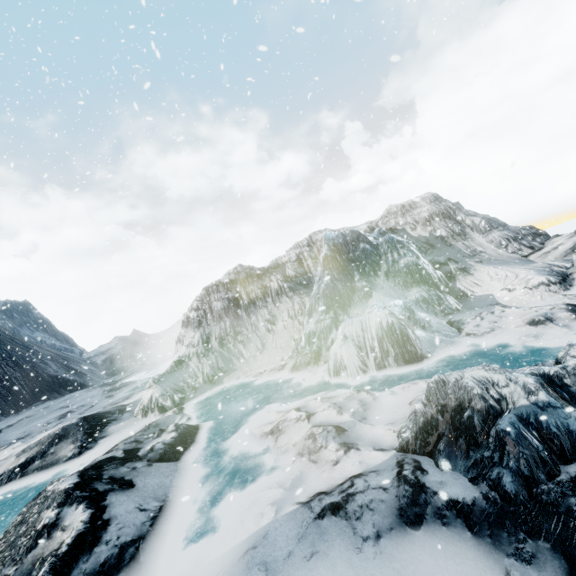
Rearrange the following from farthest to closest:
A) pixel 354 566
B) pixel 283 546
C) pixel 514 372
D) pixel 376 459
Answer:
pixel 376 459
pixel 514 372
pixel 283 546
pixel 354 566

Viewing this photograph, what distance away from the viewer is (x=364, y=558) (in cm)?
321

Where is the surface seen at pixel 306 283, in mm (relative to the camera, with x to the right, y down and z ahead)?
(1087, -239, 16969)

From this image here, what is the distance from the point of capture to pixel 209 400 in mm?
11406

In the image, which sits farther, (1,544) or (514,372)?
(1,544)

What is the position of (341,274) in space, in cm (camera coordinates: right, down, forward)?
(261, -68, 1402)

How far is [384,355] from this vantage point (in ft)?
27.2

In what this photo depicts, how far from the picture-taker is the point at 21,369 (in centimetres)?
2486

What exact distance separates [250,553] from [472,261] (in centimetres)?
1411

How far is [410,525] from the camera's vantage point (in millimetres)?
3371

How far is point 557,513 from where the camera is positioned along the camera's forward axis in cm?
271

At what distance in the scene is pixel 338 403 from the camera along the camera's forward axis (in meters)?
6.73

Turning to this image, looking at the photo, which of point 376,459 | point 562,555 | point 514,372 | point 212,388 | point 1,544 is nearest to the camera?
point 562,555

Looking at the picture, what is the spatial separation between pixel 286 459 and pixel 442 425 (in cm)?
300

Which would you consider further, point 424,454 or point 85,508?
point 85,508

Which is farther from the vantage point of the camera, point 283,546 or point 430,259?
point 430,259

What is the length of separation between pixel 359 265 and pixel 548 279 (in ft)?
23.3

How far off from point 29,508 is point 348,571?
20.7ft

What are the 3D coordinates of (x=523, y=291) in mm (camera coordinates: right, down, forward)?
(8127, 109, 9945)

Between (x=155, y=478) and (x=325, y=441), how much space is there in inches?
149

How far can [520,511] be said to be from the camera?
2.90 m

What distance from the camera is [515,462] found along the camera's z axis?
3.14 m

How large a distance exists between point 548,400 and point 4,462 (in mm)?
16405
